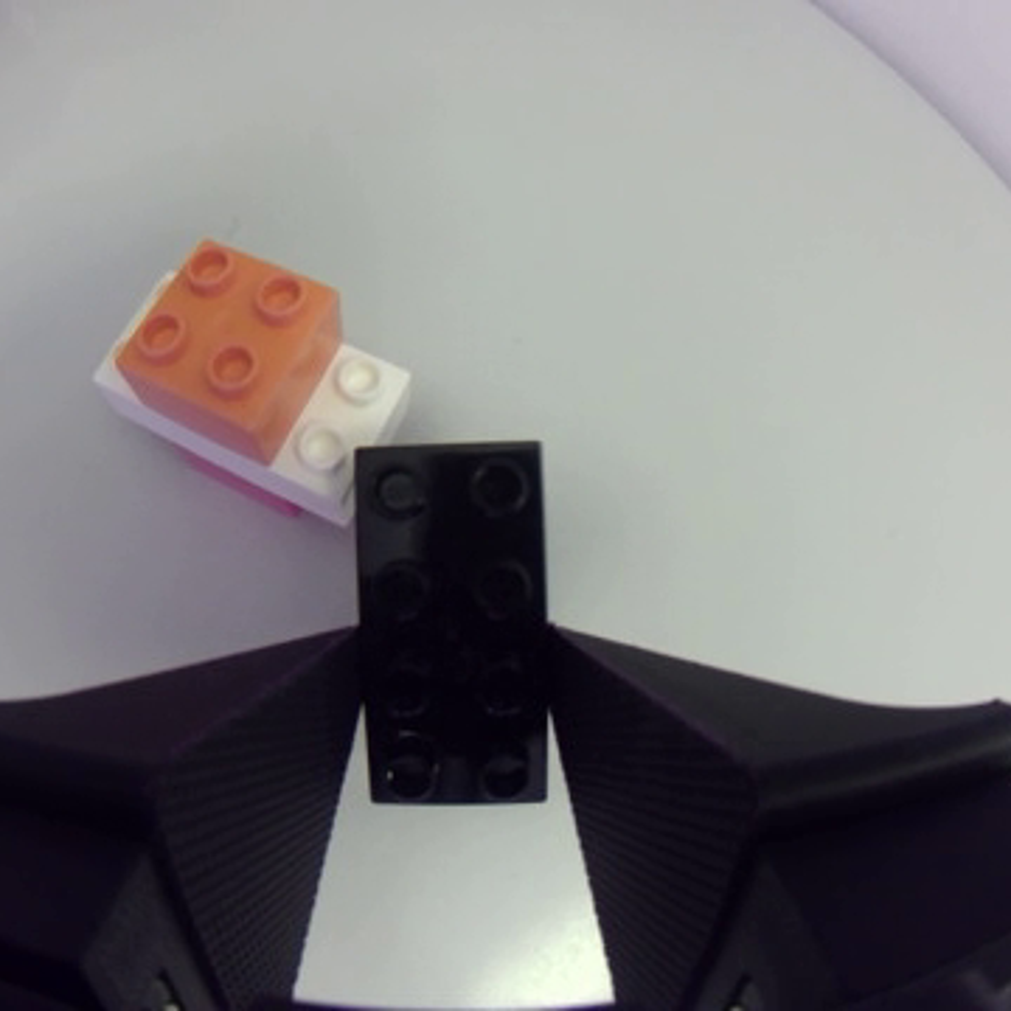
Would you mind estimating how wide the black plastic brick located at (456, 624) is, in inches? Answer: 1.1 in
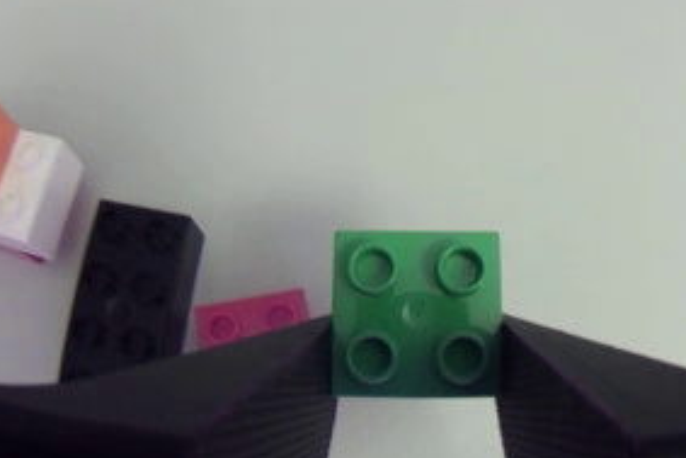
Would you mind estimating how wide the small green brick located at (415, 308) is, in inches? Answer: 1.2 in
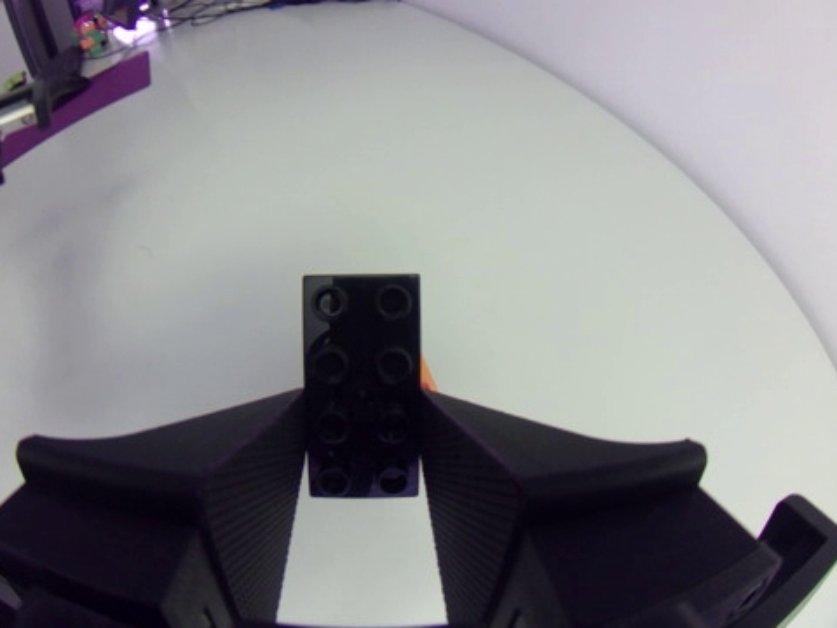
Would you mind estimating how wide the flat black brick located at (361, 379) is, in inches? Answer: 1.2 in
